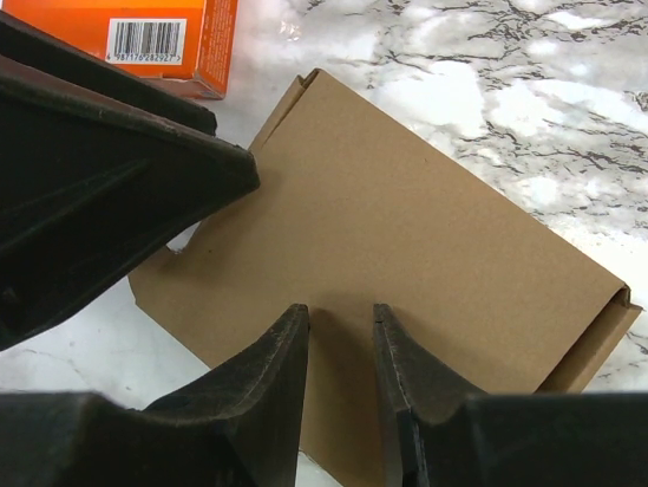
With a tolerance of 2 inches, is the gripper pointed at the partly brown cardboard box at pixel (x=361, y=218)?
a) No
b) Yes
b)

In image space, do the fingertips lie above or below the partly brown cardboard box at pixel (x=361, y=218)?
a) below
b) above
a)

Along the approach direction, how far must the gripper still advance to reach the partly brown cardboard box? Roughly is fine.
1 inch.

